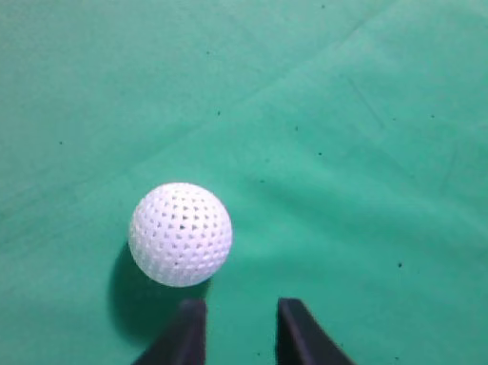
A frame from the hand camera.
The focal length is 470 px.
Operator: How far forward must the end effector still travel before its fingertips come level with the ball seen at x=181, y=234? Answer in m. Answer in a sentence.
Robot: Along the gripper's pointing direction, the ball seen at x=181, y=234 lies ahead of the fingertips by 0.051 m.
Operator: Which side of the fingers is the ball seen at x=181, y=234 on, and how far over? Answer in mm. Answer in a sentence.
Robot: With respect to the gripper tips, the lateral displacement of the ball seen at x=181, y=234 is 22 mm left.
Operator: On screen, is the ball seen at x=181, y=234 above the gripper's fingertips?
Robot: Yes.
